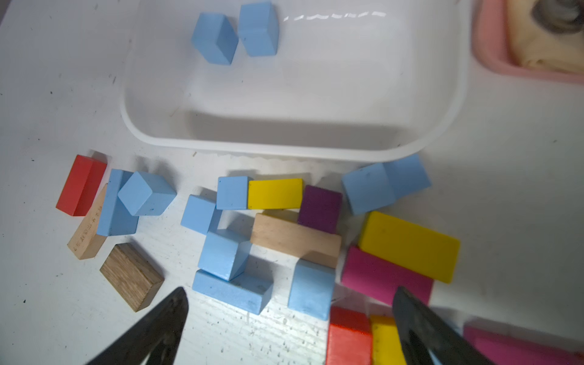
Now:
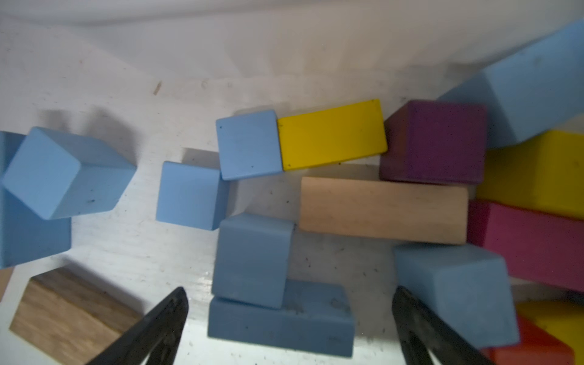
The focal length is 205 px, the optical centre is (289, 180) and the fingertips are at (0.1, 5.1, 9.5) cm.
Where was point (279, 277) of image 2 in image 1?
[230, 264]
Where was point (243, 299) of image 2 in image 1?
[211, 272]
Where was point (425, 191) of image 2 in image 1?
[318, 233]
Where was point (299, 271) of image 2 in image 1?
[251, 269]
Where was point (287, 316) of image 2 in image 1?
[230, 286]
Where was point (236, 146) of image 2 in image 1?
[225, 192]
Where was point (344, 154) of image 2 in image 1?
[279, 205]
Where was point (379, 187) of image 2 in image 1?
[294, 226]
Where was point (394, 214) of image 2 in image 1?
[299, 243]
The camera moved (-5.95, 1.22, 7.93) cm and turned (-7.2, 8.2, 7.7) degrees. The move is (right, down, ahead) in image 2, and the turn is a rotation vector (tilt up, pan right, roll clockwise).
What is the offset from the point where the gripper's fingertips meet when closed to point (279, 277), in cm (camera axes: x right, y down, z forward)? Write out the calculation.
Match in image 1: (230, 264)
Lens distortion: small
With the camera's turn undone = (230, 264) rotated by (7.2, -8.2, -7.7) degrees = (211, 248)
Disparity in x = 211 − 279 = -68 px
Pixels from centre = 211 − 289 = -78 px
Depth = (focal length × move right − pixels from centre × move ahead) / disparity = (205 × (-5.95) − (-78) × 7.93) / (-68) = (-1219.75 − (-618.54)) / (-68) = -601.21 / (-68) = 8.8 cm
Right of the camera ≈ -0.4 cm
Down from the camera ≈ 3.9 cm
From the fingertips = (right, down, depth) − fingertips = (-0.4, 3.9, 8.8) − (0.1, 5.1, 9.5) = (-0.5, -1.2, -0.7) cm
Between the fingers? maybe
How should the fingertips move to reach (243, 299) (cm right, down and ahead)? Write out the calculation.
Match in image 1: (211, 272)
Lens distortion: small
With the camera's turn undone = (211, 272) rotated by (7.2, -8.2, -7.7) degrees = (192, 259)
Disparity in x = 192 − 243 = -51 px
Pixels from centre = 192 − 289 = -97 px
Depth = (focal length × move right − pixels from centre × move ahead) / disparity = (205 × (-5.95) − (-97) × 7.93) / (-51) = (-1219.75 − (-769.21)) / (-51) = -450.54 / (-51) = 8.8 cm
Right of the camera ≈ -2.0 cm
Down from the camera ≈ 4.8 cm
From the fingertips = (right, down, depth) − fingertips = (-2.0, 4.8, 8.8) − (0.1, 5.1, 9.5) = (-2.1, -0.3, -0.7) cm
Between the fingers? maybe
